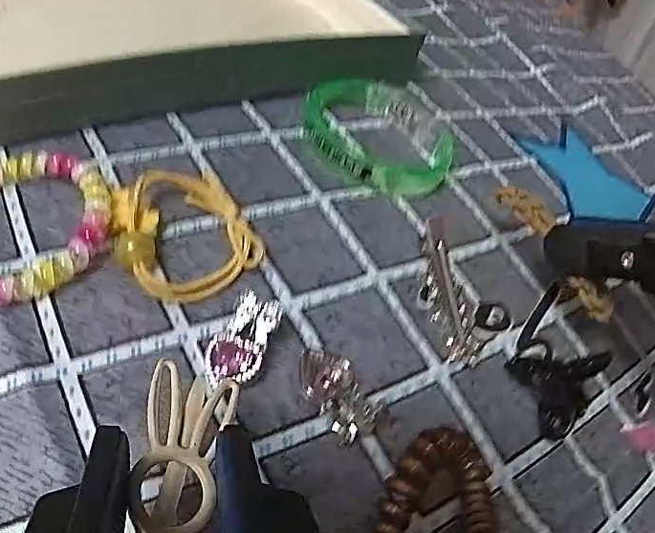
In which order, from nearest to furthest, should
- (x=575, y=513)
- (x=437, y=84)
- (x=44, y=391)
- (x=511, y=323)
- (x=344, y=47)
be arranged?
(x=44, y=391), (x=575, y=513), (x=511, y=323), (x=344, y=47), (x=437, y=84)

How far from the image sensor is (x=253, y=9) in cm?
35.2

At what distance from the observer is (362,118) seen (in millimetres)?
302

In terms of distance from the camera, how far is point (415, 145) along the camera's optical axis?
11.77 inches

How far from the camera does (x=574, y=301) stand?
26.3cm

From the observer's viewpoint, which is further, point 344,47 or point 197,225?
point 344,47

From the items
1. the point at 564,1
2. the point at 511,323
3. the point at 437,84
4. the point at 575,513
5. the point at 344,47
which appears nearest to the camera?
the point at 575,513

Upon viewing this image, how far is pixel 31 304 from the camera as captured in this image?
169 mm

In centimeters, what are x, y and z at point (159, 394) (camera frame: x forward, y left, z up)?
(13.5, 4.0, -3.1)

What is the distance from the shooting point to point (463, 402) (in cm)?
20.2

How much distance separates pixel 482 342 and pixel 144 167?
150mm

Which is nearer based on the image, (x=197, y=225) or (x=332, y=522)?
(x=332, y=522)

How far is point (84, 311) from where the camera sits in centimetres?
17.4

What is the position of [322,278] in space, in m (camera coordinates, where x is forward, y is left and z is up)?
(0.217, 0.002, -0.005)

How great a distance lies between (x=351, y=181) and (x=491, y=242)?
0.071 meters

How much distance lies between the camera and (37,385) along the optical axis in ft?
0.503

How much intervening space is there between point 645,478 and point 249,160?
217 millimetres

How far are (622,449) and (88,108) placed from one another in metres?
0.261

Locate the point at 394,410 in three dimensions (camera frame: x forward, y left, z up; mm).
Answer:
(190, -23, -46)

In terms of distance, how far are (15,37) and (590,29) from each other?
2.494 meters

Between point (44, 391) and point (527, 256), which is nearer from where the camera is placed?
point (44, 391)

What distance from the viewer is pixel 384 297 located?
222 millimetres
